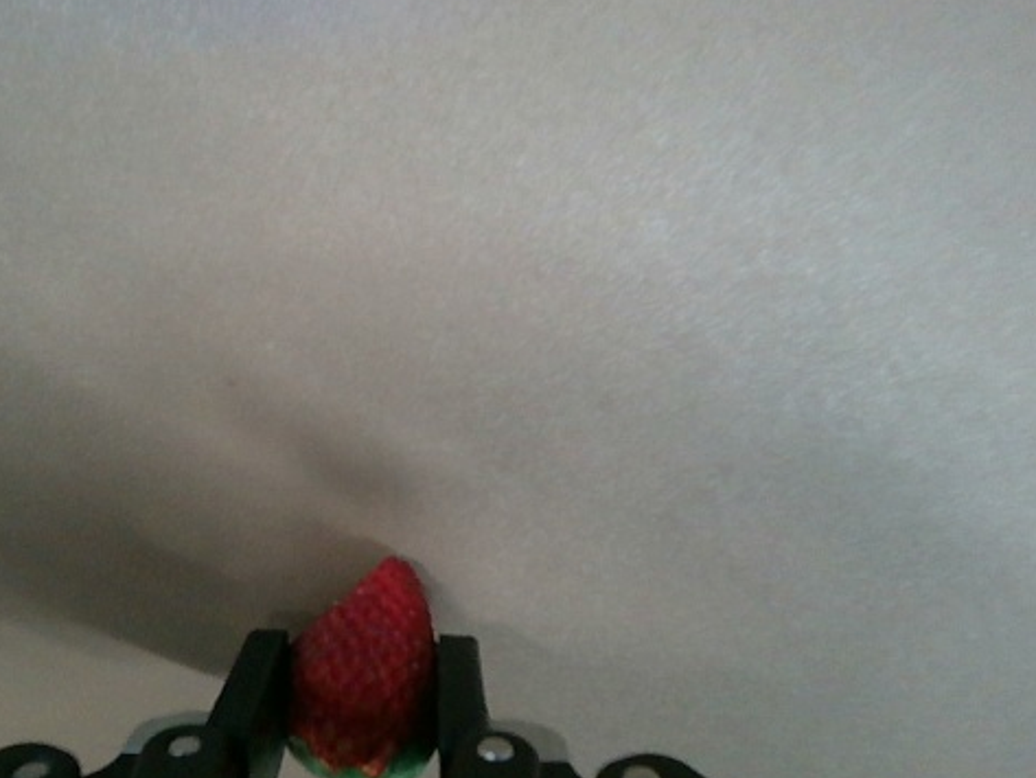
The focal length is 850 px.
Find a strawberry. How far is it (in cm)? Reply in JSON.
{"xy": [366, 658], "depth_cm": 14.8}
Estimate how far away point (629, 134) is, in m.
0.139
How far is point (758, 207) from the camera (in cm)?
14.5
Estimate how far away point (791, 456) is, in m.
0.160
